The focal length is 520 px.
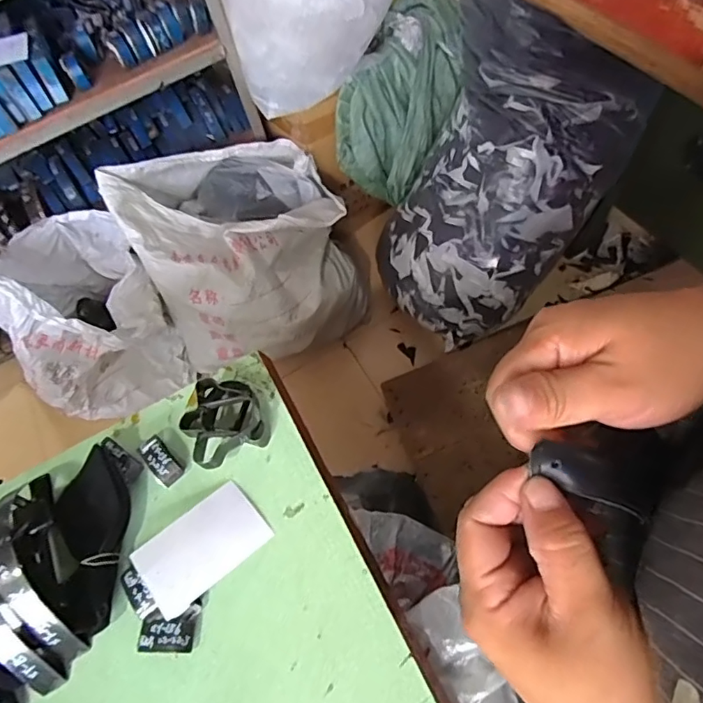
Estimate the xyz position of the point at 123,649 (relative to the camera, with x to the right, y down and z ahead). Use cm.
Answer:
(-28.0, 36.6, 63.3)

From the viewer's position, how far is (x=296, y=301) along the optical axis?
1.486 meters

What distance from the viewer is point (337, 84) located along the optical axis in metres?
1.342

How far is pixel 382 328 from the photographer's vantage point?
1691mm

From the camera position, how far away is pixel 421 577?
74.6cm

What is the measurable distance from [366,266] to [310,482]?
1.155 meters

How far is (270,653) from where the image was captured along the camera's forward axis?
613 millimetres

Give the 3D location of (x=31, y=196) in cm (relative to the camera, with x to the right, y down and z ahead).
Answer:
(-88.8, -43.1, 143.2)

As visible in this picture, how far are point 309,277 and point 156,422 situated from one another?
79.2 centimetres

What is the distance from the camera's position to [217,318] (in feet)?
4.608

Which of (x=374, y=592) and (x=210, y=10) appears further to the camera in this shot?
(x=210, y=10)

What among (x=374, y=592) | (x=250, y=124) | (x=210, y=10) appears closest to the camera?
(x=374, y=592)

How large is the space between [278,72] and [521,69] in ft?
1.854

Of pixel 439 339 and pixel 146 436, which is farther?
pixel 439 339

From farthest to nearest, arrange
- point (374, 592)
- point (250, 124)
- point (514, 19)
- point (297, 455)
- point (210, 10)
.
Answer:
point (250, 124), point (210, 10), point (514, 19), point (297, 455), point (374, 592)

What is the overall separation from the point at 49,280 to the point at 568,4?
1.419 meters

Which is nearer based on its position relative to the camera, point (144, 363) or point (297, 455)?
point (297, 455)

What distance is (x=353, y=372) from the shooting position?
1611 millimetres

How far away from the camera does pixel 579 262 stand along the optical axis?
166.3cm

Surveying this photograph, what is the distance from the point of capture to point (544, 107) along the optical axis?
1.167 m

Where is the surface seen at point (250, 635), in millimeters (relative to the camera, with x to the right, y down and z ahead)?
(-123, 345, 627)

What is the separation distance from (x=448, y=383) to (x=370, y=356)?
30.4 cm

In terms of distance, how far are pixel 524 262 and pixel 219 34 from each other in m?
0.951
